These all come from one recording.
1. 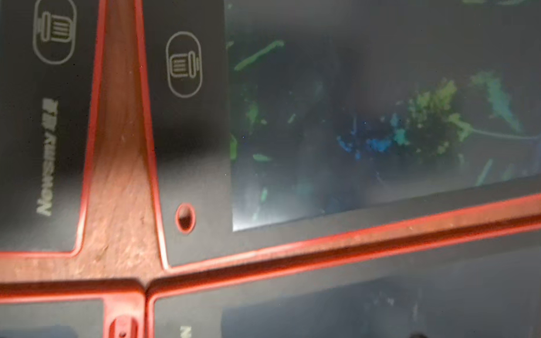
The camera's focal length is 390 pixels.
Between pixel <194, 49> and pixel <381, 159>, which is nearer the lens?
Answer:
pixel <194, 49>
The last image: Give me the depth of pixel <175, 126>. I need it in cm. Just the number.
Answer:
13.3
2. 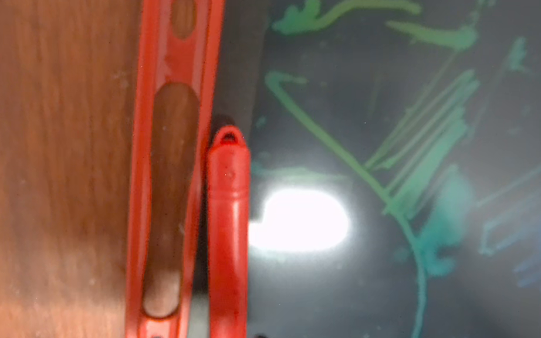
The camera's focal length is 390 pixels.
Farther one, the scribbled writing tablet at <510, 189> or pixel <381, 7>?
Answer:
scribbled writing tablet at <510, 189>
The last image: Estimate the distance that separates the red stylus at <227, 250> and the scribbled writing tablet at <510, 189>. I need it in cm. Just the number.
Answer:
7.3
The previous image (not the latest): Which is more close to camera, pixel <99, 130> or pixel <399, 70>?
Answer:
pixel <99, 130>
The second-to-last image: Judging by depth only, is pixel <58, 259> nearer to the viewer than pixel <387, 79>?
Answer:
yes
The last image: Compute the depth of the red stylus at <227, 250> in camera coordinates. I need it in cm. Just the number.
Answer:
8.9
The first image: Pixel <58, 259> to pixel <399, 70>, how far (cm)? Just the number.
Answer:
14.4
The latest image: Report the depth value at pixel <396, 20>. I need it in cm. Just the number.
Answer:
8.5
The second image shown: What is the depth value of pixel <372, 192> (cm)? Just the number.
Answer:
10.1
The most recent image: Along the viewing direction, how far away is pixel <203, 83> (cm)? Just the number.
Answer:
8.1
